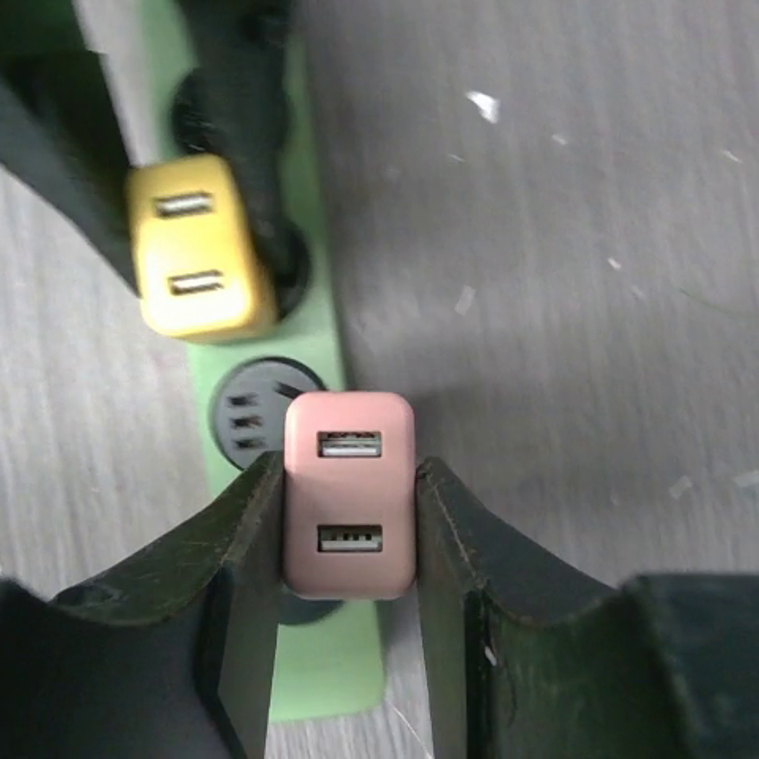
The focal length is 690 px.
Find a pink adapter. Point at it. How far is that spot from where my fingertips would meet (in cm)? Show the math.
Where the fingertips would meet: pixel (347, 470), depth ≈ 14.9 cm
Pink adapter: pixel (348, 541), depth ≈ 13.0 cm
Ahead = object depth − fingertip depth = 13.0 − 14.9 = -1.9 cm
Right of the fingertips ≈ 0.1 cm
Down from the fingertips ≈ 1.1 cm
Total distance = √(ahead² + right² + down²) = √((-1.9)² + 0.1² + 1.1²) = 2.2 cm
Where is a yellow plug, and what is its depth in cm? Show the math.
Location: (204, 283)
Edges: (135, 259), (251, 241)
Size in pixels = √((251 − 135)² + (259 − 241)²) = 117 px
Physical size ≈ 2.7 cm
Depth = focal length × physical size ÷ size in pixels = 690 × 2.7 ÷ 117 = 15.9 cm
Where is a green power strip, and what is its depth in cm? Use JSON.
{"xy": [329, 652], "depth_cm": 20.3}
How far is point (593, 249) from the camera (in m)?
0.225
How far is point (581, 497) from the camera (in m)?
0.228
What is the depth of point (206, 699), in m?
0.071
